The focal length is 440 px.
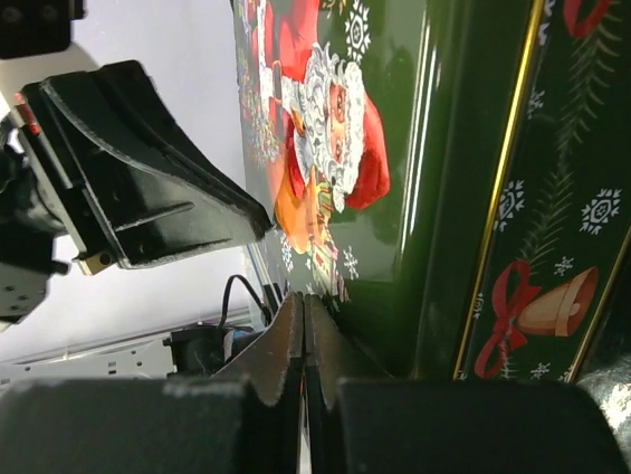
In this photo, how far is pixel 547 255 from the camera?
0.279 feet

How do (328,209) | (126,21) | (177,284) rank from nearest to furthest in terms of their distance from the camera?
(328,209)
(126,21)
(177,284)

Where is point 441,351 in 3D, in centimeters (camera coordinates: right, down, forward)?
(2.6, 2.4, 9.0)

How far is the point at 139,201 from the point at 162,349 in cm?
34.0

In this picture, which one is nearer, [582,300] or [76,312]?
[582,300]

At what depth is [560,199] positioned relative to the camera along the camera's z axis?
7.9cm

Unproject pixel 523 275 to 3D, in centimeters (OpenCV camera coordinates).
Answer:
(4.1, 0.8, 8.6)

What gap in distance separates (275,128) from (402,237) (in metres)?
0.096

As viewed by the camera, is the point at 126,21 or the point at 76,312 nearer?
the point at 126,21

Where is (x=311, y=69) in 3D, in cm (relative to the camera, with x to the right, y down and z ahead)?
(-0.1, -4.4, 11.5)

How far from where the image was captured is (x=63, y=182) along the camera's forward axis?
0.215 metres

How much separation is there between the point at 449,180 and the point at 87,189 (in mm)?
200

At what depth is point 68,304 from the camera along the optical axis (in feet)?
2.627

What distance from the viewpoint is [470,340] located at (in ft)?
0.297

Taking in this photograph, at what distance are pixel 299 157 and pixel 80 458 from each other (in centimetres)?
11.6

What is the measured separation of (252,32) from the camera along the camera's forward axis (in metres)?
0.170

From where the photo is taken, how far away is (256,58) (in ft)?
0.561

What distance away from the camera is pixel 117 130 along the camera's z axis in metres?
0.207

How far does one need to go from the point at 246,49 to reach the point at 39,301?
0.834ft

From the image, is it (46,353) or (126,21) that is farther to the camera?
(46,353)

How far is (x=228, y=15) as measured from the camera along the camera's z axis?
59.4cm

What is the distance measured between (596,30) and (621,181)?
0.098 ft

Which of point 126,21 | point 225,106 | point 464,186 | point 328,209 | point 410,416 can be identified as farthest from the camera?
point 225,106
